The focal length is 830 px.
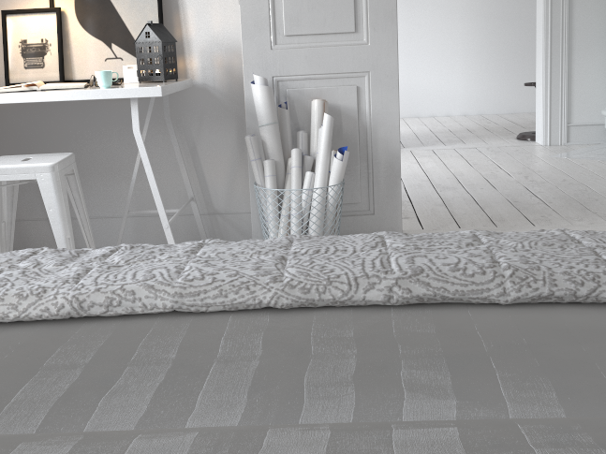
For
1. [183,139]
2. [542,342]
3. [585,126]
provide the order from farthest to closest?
[585,126]
[183,139]
[542,342]

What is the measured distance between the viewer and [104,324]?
112 cm

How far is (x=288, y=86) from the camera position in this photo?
139 inches

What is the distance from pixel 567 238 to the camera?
126cm

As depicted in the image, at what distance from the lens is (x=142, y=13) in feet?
11.6

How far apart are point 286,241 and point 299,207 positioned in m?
2.05

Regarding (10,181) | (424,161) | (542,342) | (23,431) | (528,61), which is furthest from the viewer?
(528,61)

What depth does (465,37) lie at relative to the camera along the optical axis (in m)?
9.19

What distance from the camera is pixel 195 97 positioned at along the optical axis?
3676 millimetres

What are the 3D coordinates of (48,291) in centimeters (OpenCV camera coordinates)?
(-35, 9, 114)

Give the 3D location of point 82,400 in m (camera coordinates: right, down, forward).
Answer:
(-0.23, 0.18, 0.89)

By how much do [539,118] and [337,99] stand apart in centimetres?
365

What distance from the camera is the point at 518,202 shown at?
4.52 metres

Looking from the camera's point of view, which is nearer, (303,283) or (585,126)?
(303,283)

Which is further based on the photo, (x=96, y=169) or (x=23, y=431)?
(x=96, y=169)

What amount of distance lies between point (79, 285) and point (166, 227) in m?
2.02

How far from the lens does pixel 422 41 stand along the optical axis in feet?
30.3

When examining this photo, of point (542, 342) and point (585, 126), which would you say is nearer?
point (542, 342)

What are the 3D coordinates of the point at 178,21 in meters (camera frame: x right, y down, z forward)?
(-0.55, -0.90, 3.60)

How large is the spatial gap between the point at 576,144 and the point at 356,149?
360 cm

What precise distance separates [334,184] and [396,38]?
0.74 metres

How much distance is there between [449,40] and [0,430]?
350 inches

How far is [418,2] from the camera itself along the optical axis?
30.0 ft
